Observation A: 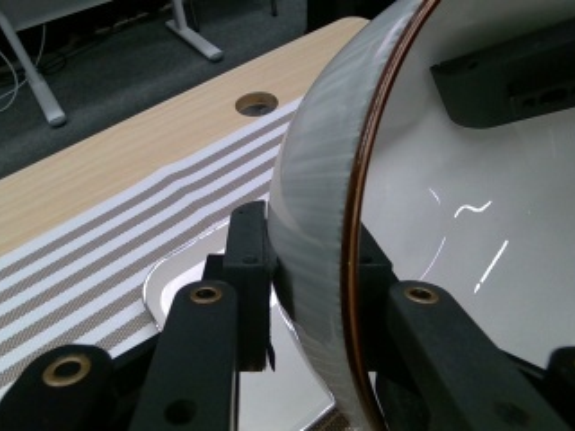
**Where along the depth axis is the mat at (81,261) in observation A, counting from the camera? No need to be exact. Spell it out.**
Three hundred nine millimetres

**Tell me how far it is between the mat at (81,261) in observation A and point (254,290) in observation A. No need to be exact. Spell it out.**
Two hundred eighty-three millimetres

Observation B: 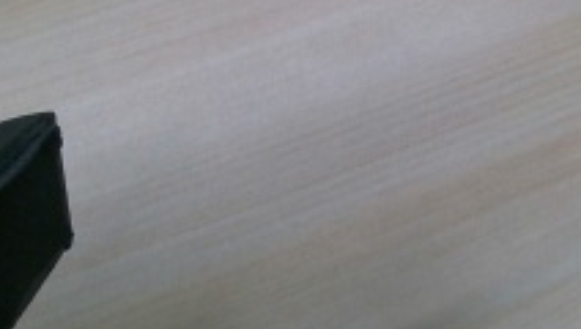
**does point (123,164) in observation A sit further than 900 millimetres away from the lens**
No

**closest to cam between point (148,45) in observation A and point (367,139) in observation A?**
Point (367,139) in observation A

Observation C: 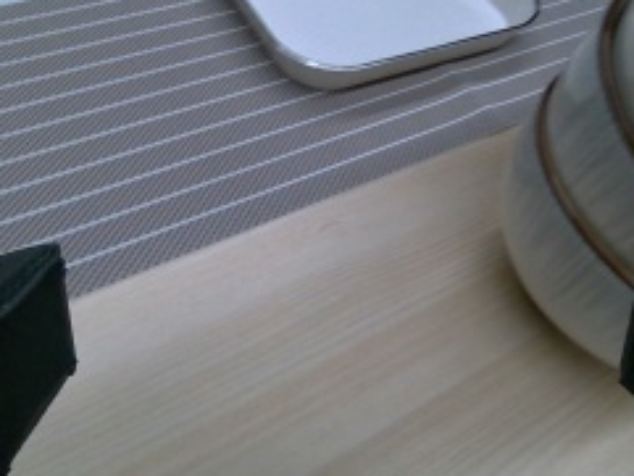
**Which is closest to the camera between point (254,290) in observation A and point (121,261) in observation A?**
Point (254,290) in observation A

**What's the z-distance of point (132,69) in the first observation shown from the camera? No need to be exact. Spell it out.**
One thousand seven hundred ninety-two millimetres

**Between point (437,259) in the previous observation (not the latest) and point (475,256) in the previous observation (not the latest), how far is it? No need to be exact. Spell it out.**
Nine millimetres

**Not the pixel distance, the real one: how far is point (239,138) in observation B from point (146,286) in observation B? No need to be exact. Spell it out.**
Thirty-nine millimetres

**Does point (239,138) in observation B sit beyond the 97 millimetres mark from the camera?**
Yes

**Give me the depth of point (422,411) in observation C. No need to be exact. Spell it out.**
One hundred eighty-seven millimetres

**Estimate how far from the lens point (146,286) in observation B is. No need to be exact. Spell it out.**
One hundred twenty-eight millimetres

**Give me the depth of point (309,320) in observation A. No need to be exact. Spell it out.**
Seventy-nine millimetres

